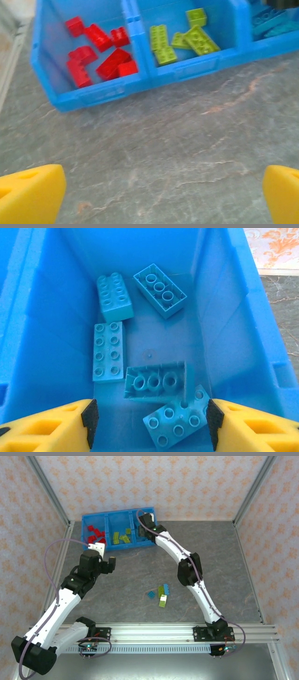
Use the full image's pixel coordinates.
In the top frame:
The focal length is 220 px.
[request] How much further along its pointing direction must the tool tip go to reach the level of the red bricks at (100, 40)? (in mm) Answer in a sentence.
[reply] The along-axis distance from the fingertips to the red bricks at (100, 40) works out to 367 mm.
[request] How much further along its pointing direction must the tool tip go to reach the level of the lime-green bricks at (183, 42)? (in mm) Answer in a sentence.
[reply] The along-axis distance from the fingertips to the lime-green bricks at (183, 42) works out to 342 mm.
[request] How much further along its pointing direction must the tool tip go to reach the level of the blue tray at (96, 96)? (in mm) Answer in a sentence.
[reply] The along-axis distance from the fingertips to the blue tray at (96, 96) works out to 235 mm.
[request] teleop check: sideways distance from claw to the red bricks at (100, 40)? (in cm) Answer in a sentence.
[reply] The TCP must translate sideways to align with the red bricks at (100, 40), by 12.5 cm left.
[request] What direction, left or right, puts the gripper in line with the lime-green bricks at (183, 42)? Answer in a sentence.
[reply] Horizontally, the lime-green bricks at (183, 42) is offset from the gripper to the right.
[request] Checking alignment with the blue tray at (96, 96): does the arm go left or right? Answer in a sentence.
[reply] For alignment with the blue tray at (96, 96), the direction of travel is left.
